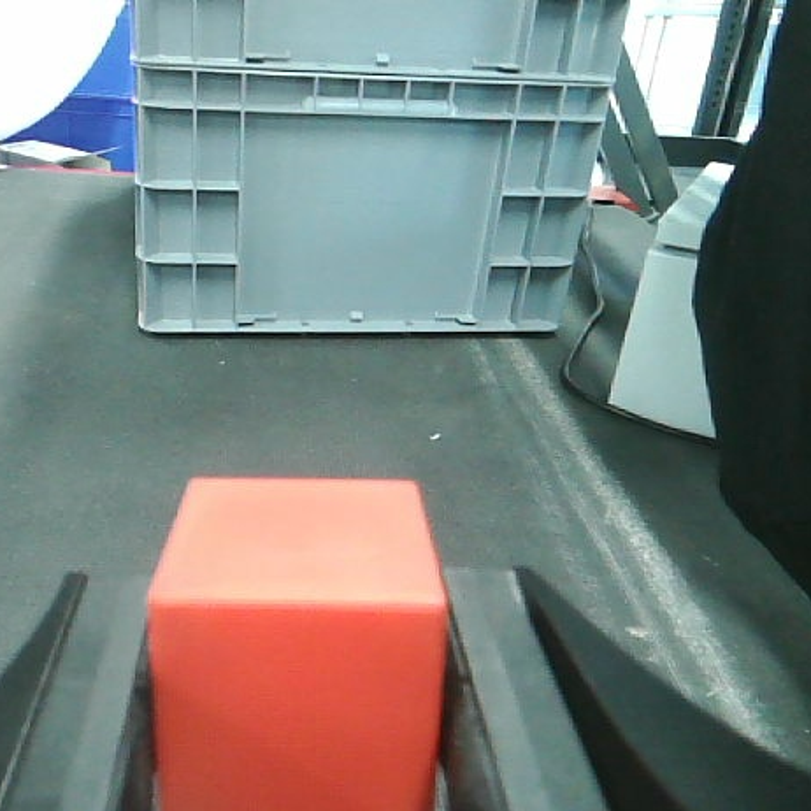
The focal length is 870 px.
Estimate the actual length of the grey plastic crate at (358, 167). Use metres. 0.385 metres end to end.
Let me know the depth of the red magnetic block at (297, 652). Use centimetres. Depth: 9.3 centimetres.
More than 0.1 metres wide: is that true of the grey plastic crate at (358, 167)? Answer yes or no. Yes
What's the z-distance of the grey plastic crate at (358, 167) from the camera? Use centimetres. 73.6 centimetres from the camera.
